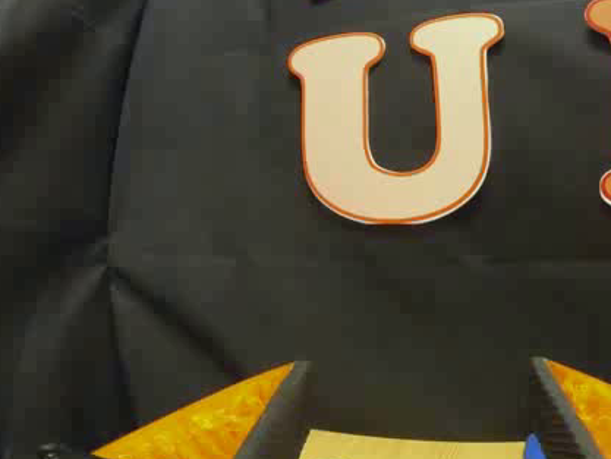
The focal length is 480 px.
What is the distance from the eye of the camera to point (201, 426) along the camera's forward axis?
0.381 feet

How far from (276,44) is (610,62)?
0.494m

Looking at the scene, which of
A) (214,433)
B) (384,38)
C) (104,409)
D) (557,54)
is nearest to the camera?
(214,433)

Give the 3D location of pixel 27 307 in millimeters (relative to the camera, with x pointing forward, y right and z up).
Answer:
(585, -407, -137)

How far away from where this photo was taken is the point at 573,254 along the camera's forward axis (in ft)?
1.675

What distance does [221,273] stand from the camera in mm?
720

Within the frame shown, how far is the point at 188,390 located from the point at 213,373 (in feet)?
0.211

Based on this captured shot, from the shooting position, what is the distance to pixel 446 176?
58.1cm

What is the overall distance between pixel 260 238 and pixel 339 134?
0.688 ft

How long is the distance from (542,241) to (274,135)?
1.361 feet

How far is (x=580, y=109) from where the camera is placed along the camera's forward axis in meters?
0.484

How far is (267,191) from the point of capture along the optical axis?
693mm

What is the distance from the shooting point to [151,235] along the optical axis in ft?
2.420

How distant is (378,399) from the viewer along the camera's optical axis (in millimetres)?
671

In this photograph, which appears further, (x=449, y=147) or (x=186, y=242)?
(x=186, y=242)

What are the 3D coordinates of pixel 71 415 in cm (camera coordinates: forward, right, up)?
(62.2, -38.4, -33.6)

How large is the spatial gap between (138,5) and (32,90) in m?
0.307

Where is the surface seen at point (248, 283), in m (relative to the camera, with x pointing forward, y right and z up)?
(0.712, -0.089, -0.094)

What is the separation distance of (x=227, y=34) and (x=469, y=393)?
0.732m

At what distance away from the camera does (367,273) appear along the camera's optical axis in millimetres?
648

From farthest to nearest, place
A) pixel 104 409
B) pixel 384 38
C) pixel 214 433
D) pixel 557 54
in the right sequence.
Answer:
1. pixel 104 409
2. pixel 384 38
3. pixel 557 54
4. pixel 214 433

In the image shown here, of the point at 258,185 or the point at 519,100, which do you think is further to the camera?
the point at 258,185
